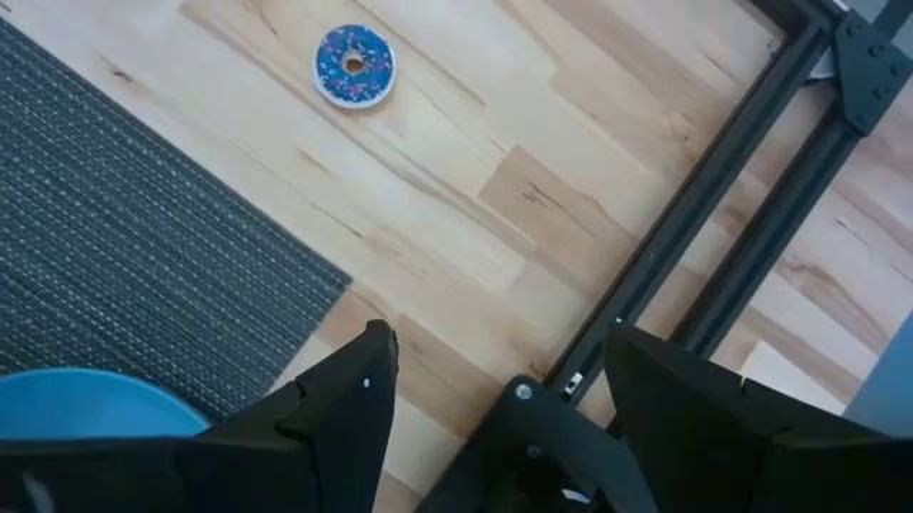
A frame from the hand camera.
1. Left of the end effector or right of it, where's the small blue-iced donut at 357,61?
left
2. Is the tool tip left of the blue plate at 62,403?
no
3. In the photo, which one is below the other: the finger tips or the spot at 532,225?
the finger tips
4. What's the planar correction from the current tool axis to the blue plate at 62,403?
left 236 mm, down 112 mm
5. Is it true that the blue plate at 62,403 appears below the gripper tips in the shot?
yes
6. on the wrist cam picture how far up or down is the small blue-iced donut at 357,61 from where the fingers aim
up 70 mm
